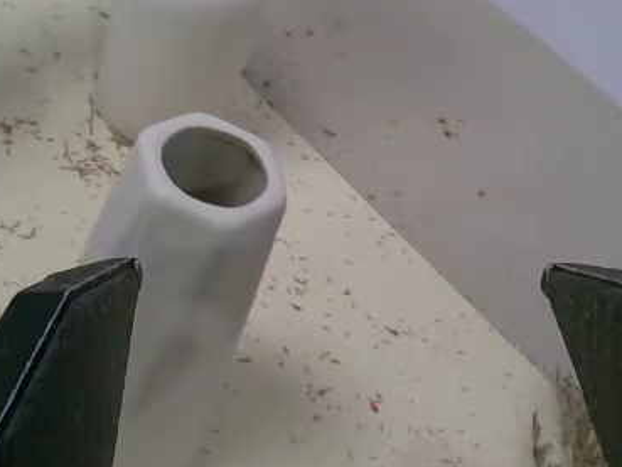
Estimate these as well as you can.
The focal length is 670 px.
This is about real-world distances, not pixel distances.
**Can you measure the spot at pixel 71,56 to the spot at pixel 487,86?**
I'd say 359 mm.

**How far from the spot at pixel 489,128 is the spot at pixel 356,378?**
289 mm

**closer one? the spot at pixel 487,86 / the spot at pixel 356,378**
the spot at pixel 356,378

**Which one's further back, the spot at pixel 531,51 or the spot at pixel 489,128?**
Looks like the spot at pixel 531,51.

**Which lies at a shorter distance from the camera: the spot at pixel 403,149 or the spot at pixel 71,56?**
The spot at pixel 71,56 is closer to the camera.

**I'm checking: the spot at pixel 29,228 further than 680 mm from the camera? Yes or no?**
no

**Compute the norm of the vector from the spot at pixel 531,51 to the spot at pixel 403,149.**
Estimated: 289 mm.

